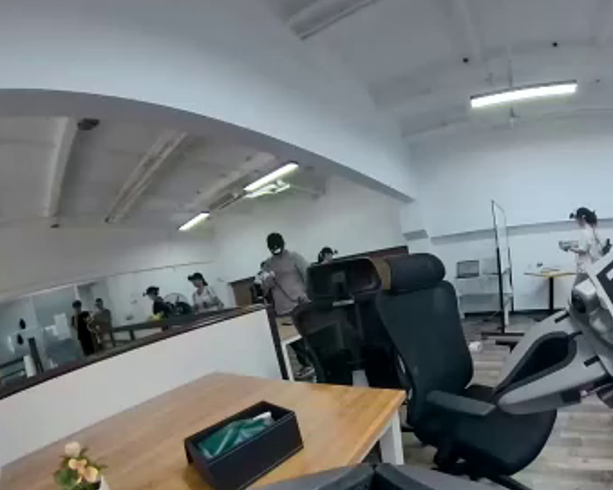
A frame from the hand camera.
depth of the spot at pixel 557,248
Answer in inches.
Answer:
Somewhere near 117.2 in.
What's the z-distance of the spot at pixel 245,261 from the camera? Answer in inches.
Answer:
265.9 in from the camera.
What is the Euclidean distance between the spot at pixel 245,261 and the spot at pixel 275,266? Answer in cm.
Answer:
Approximately 394.4 cm.
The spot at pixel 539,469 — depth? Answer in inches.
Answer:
27.7 in from the camera.
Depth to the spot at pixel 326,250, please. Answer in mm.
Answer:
I'd say 5244 mm.
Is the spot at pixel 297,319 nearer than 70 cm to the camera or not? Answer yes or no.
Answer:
No.
